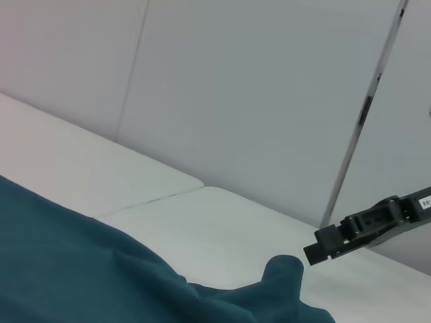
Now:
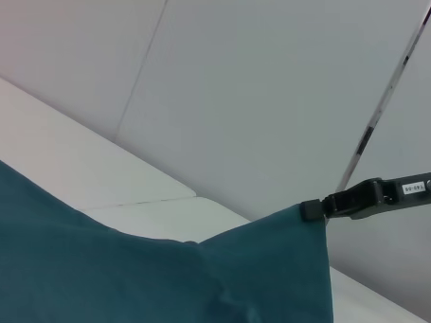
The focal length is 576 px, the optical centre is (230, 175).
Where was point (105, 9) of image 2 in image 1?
[90, 9]
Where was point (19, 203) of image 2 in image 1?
[30, 221]
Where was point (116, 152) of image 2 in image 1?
[120, 151]
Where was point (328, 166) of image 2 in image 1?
[332, 141]
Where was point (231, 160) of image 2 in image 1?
[235, 146]
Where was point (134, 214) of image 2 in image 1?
[144, 215]
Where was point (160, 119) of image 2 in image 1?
[159, 114]
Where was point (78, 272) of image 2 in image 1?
[96, 285]
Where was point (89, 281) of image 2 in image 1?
[109, 294]
